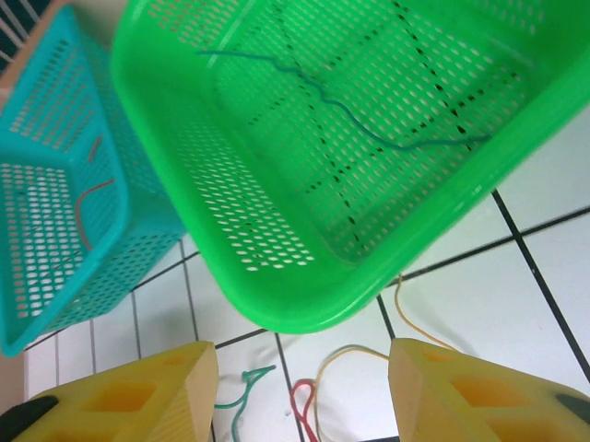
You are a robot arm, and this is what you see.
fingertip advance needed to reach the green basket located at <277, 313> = 9.0 cm
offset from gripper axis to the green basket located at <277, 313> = left by 1.2 cm; down by 6.1 cm
